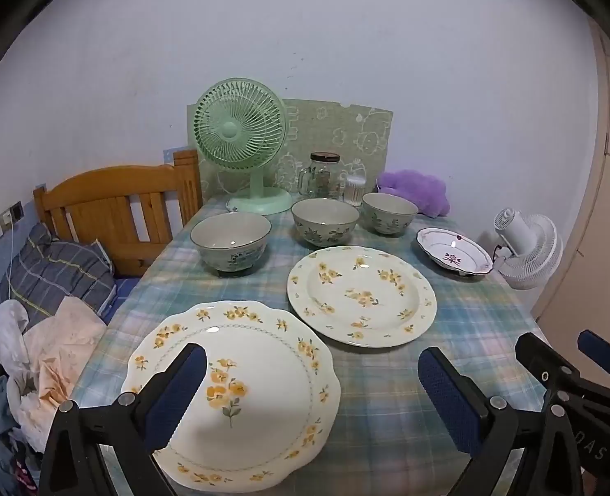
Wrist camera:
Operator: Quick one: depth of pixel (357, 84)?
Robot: It's about 22.9 inches away.
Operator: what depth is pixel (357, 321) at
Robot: It's about 12.1 inches away.
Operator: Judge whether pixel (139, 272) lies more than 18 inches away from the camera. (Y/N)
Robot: Y
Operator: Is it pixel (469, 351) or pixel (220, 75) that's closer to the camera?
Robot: That would be pixel (469, 351).
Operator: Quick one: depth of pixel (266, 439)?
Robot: About 6.7 inches.
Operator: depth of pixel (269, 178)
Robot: Its depth is about 28.7 inches.
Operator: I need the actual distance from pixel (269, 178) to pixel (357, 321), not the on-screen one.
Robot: Somewhere around 21.5 inches.
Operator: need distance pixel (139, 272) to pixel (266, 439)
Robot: Around 37.4 inches, point to point.
